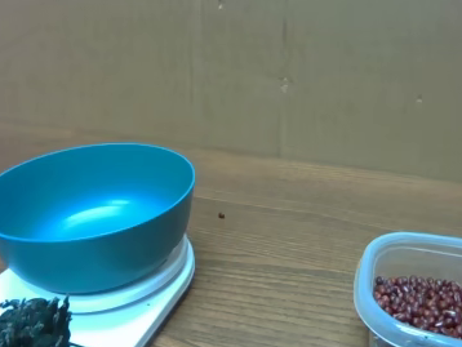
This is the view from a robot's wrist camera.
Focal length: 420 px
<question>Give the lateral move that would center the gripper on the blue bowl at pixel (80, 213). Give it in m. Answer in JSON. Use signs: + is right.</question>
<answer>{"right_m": -0.186}</answer>
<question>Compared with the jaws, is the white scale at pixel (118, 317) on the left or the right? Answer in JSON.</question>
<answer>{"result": "left"}</answer>
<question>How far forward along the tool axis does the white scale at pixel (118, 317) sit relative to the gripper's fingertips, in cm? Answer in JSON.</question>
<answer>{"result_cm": 16.4}</answer>
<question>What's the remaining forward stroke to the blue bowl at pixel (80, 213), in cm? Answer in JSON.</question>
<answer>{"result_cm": 27.1}</answer>
